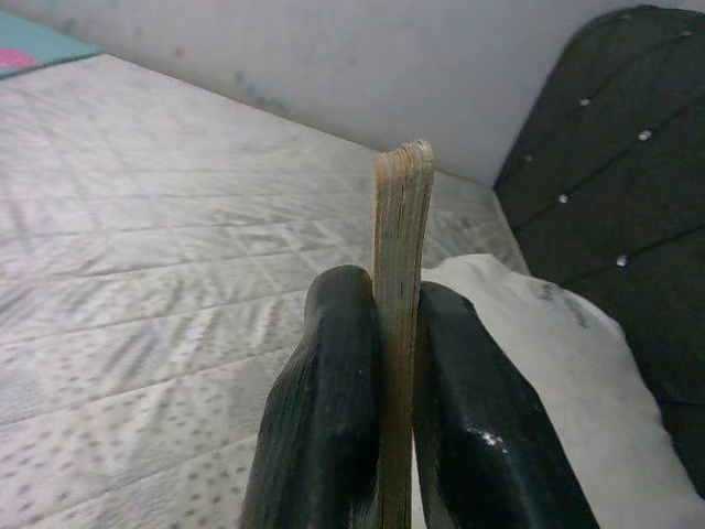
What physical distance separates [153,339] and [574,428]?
0.463m

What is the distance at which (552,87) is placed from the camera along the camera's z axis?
115.4 cm

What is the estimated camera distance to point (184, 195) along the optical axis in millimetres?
810

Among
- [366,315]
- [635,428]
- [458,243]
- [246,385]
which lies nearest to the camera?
[366,315]

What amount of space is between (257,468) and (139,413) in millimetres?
462

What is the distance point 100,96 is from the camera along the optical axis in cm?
103.3

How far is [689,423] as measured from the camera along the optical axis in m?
0.538

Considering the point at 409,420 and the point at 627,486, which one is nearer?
the point at 409,420

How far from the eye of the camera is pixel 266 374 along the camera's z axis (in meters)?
0.548

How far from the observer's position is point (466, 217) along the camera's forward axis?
3.678 feet

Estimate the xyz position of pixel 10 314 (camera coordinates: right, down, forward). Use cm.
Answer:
(-38.9, 5.7, 50.2)

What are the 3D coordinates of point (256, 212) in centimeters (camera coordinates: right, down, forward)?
(-18.9, -9.7, 84.2)

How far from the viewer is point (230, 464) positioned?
44.5 cm

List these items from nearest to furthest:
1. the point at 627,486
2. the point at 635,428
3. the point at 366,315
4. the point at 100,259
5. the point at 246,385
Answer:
the point at 366,315
the point at 627,486
the point at 635,428
the point at 246,385
the point at 100,259

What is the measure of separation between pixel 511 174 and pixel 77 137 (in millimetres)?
1041

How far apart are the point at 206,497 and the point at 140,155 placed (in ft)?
2.262

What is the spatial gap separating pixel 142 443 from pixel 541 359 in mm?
413

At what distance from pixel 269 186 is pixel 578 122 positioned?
2.254 ft

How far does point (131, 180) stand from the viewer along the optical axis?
797 mm

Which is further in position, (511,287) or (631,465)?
(511,287)

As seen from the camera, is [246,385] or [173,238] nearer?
[246,385]

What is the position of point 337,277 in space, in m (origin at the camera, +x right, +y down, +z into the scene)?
(-0.004, 0.003, 0.096)

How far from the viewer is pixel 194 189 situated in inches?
32.99
